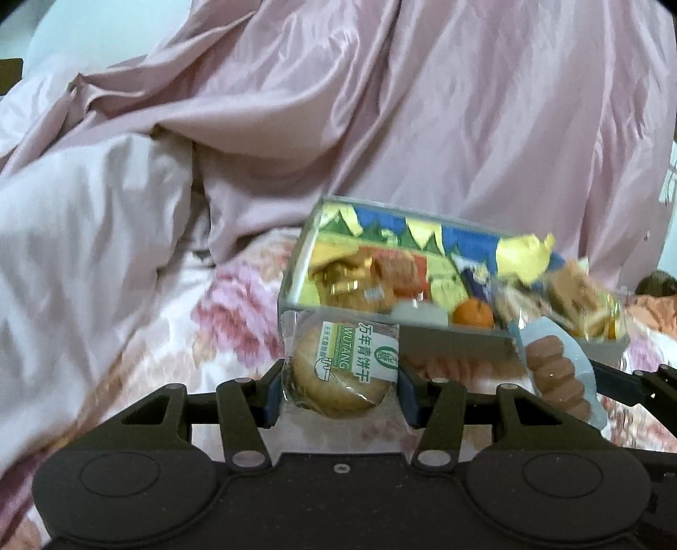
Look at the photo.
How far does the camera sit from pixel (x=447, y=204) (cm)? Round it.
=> Around 53cm.
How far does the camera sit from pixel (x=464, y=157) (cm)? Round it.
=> Around 49cm.
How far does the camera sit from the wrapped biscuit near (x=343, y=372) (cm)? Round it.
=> Around 13cm.
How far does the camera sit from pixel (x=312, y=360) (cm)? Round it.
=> Around 13cm.
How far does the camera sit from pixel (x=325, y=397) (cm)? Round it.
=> Around 12cm.
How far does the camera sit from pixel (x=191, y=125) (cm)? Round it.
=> Around 25cm.
